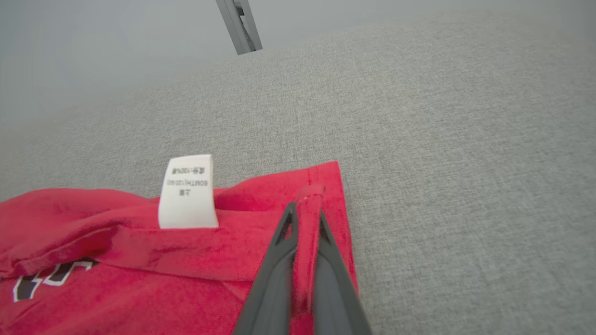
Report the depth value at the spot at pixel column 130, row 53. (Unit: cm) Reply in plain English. The depth of the spot at pixel column 130, row 53 is 59.1 centimetres.
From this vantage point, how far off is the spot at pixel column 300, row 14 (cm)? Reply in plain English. The spot at pixel column 300, row 14 lies at roughly 56.5 centimetres from the camera.
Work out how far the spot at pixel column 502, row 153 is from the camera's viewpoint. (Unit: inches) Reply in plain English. The spot at pixel column 502, row 153 appears at a camera distance of 5.5 inches.
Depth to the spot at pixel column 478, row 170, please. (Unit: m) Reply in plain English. The camera sees the spot at pixel column 478, row 170 at a depth of 0.133 metres.
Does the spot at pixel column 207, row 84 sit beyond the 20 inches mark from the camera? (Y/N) N.
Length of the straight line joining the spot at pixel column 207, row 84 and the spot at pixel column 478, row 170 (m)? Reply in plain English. Going straight from the spot at pixel column 207, row 84 to the spot at pixel column 478, row 170 covers 0.268 metres.
